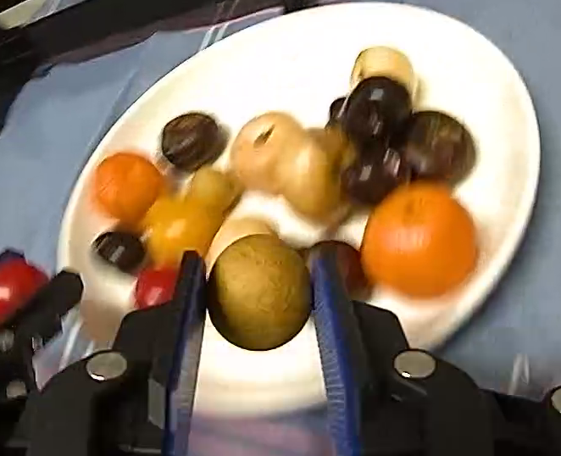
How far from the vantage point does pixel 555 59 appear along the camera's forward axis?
24.4 centimetres

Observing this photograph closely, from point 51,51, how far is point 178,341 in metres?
0.47

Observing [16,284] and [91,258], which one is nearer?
[16,284]

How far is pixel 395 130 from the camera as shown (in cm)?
22.4

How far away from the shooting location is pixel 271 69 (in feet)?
1.08

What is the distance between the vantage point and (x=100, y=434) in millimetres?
71

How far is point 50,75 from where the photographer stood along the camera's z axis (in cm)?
48.4

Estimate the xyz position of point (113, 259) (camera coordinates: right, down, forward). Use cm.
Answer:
(-8.7, 1.8, 26.3)

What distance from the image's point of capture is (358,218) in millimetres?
246

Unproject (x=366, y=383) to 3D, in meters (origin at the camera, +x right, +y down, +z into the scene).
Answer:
(0.014, 0.026, 0.082)

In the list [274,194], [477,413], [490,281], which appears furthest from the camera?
[274,194]

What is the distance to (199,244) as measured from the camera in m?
0.24

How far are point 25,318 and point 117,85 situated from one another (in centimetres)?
29.0

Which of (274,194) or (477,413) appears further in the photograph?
(274,194)

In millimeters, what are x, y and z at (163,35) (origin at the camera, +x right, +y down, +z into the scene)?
(-104, -170, 433)

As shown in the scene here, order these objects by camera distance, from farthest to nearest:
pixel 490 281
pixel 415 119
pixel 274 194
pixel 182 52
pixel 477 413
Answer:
pixel 182 52, pixel 274 194, pixel 415 119, pixel 490 281, pixel 477 413

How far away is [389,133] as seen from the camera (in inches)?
8.77

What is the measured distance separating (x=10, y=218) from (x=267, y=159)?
0.749 ft

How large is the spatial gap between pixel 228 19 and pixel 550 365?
370 millimetres

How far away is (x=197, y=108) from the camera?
0.34m

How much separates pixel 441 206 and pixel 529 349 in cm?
6.8

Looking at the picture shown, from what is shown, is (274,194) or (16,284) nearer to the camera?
(16,284)
